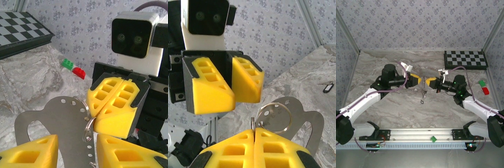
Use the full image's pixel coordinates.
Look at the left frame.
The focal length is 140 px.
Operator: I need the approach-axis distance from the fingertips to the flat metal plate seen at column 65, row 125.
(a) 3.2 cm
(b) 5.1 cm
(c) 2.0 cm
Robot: (a)
